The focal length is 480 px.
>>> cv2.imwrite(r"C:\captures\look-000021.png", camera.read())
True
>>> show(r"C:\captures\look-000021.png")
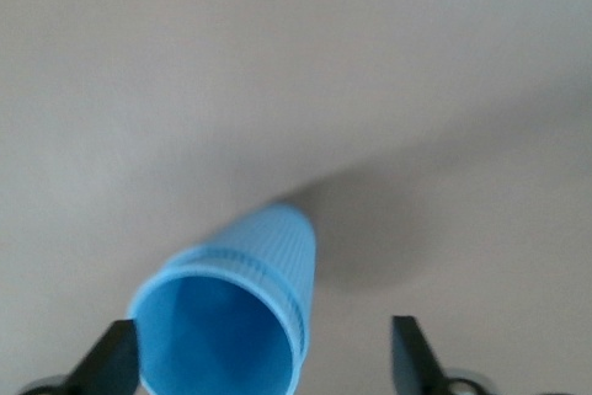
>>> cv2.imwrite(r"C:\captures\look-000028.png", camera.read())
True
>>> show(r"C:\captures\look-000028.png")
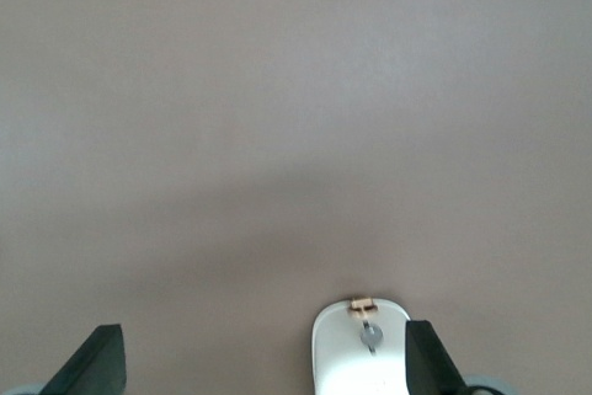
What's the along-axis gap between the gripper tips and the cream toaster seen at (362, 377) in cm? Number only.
31.0
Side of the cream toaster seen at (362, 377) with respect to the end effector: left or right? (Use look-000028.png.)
right
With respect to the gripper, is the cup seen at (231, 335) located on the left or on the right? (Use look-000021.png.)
left
